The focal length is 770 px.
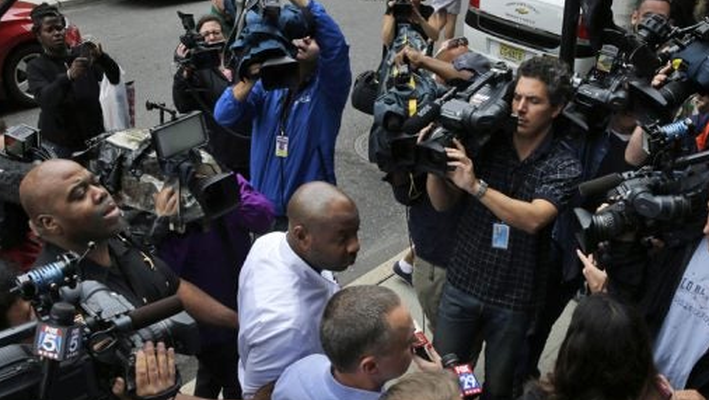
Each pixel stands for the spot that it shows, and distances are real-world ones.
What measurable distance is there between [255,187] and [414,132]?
1490 mm

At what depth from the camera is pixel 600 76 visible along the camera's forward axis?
324 cm

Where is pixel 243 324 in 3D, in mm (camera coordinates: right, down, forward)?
(-387, 436, 2704)

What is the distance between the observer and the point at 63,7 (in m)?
12.7

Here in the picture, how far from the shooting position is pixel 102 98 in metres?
5.07

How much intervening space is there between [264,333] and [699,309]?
1.52 m

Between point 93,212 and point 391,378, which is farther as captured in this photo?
point 93,212

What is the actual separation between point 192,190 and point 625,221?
1.65 m

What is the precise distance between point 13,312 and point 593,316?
176 centimetres

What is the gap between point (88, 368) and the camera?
2.13 meters

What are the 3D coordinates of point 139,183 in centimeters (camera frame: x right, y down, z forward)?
(-88, -7, 323)

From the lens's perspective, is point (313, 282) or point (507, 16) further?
point (507, 16)

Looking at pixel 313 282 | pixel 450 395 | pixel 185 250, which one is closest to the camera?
pixel 450 395

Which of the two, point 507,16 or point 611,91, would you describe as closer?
point 611,91

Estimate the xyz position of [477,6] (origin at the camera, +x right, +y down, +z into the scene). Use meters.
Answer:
(1.19, -1.88, 7.49)

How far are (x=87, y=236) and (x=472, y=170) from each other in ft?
4.98

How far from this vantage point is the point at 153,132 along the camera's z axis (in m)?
3.05

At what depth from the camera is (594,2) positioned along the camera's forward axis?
4.10 metres

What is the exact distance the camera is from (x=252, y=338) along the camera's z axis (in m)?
2.64

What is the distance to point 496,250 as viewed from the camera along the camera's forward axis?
3.22m

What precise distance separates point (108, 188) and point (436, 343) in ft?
5.11

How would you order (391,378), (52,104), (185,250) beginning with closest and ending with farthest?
1. (391,378)
2. (185,250)
3. (52,104)

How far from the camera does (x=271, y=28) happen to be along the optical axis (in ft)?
12.4
